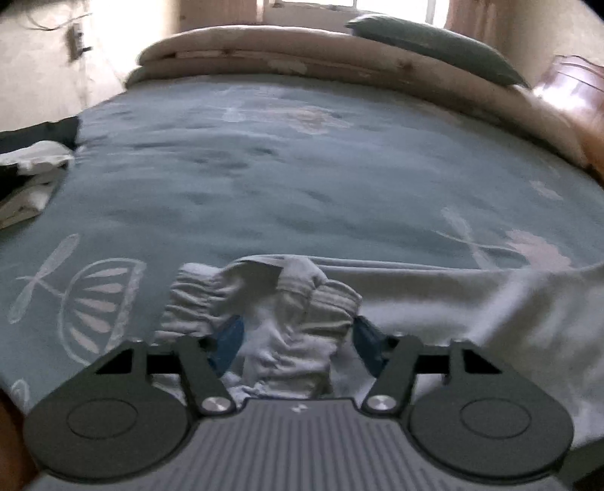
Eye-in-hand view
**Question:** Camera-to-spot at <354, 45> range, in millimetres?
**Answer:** ~708 millimetres

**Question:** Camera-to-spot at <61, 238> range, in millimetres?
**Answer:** ~227 millimetres

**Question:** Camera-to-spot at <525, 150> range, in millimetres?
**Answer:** ~597 millimetres

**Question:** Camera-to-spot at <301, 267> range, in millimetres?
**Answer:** ~175 millimetres

